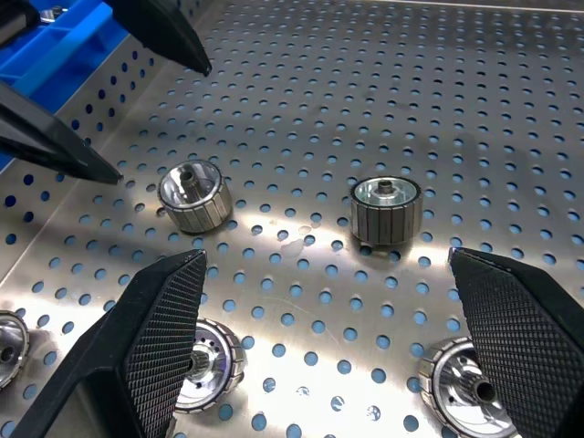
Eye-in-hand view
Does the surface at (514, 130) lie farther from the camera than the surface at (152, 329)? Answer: yep
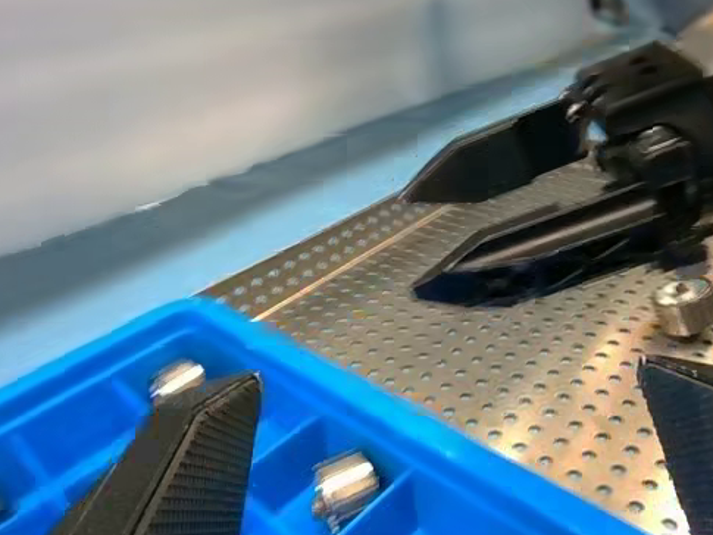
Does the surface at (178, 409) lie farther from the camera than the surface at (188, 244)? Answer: nope
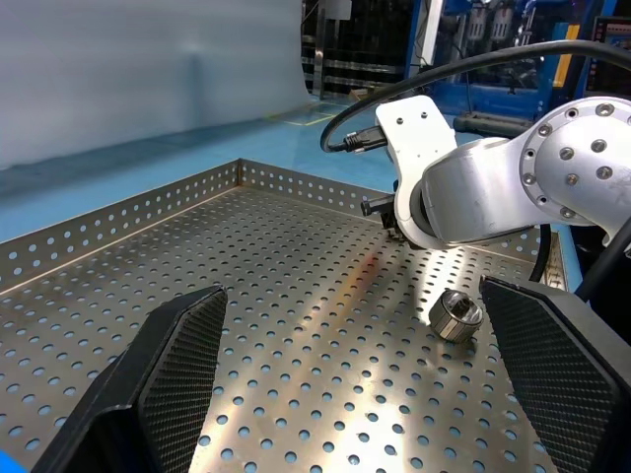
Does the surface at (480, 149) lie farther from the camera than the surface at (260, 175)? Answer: nope
